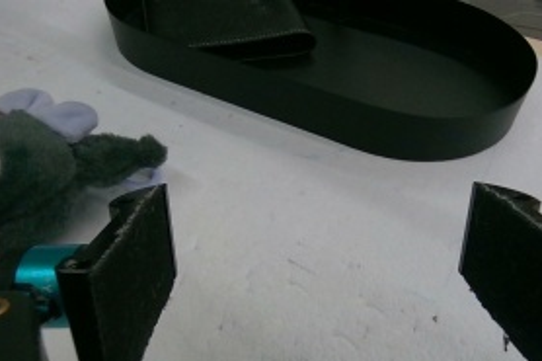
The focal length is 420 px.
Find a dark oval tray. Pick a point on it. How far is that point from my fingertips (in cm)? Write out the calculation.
Where the fingertips would meet: pixel (317, 266), depth ≈ 11.2 cm
Dark oval tray: pixel (410, 84), depth ≈ 28.1 cm
Forward = object depth − fingertip depth = 28.1 − 11.2 = 16.9 cm
Right of the fingertips ≈ 7.6 cm
Down from the fingertips ≈ -10.9 cm
Distance = √(forward² + right² + down²) = √(16.9² + 7.6² + (-10.9)²) = 21.5 cm
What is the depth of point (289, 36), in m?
0.285
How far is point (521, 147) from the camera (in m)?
0.248
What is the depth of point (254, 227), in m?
0.200
